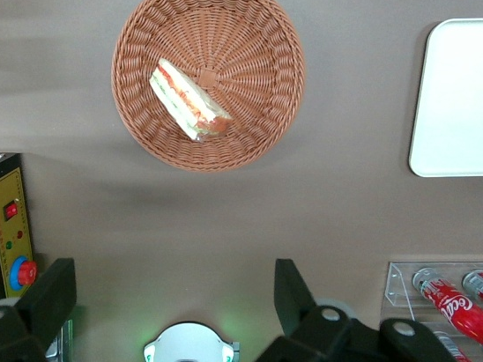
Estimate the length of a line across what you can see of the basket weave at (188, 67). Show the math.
Real size ≈ 28.7 cm
Edges: (117, 46), (299, 100)
Size in the image = sqrt((299 - 117)^2 + (100 - 46)^2) = 190 px
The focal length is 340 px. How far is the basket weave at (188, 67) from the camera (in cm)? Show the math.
Distance = focal length * real size / size in the image = 340 * 28.7 / 190 = 51.4 cm
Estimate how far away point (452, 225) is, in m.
0.64
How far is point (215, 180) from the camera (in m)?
0.62
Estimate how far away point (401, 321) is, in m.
0.10
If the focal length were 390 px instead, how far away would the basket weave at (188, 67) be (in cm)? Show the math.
Distance = focal length * real size / size in the image = 390 * 28.7 / 190 = 58.9 cm
